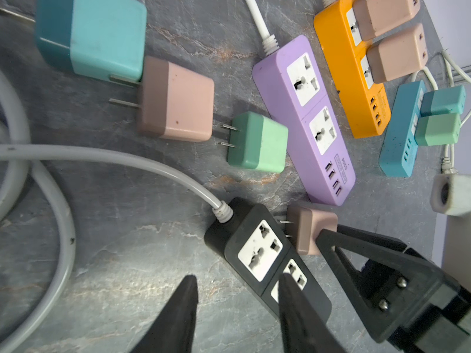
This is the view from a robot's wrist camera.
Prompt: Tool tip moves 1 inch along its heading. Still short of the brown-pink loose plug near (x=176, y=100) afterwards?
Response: Yes.

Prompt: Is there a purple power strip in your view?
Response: Yes, there is.

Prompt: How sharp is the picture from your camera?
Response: Mostly clear and in focus

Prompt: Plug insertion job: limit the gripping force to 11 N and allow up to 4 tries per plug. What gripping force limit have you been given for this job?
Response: The gripping force limit is 11 N.

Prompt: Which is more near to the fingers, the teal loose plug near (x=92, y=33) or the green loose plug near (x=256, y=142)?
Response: The green loose plug is nearest.

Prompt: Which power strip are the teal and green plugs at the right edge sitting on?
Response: They are on the teal-blue power strip.

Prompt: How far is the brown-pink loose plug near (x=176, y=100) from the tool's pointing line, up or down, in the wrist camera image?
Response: Approximately 3 inches up.

